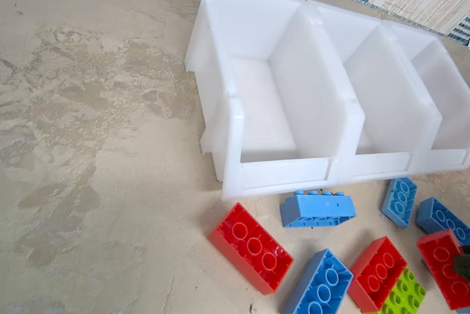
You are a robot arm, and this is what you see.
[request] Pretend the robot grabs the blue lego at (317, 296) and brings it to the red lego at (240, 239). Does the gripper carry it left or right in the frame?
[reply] Left
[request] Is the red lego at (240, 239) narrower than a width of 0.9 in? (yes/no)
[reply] No
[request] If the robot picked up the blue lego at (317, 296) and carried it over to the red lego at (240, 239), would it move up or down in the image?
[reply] Up
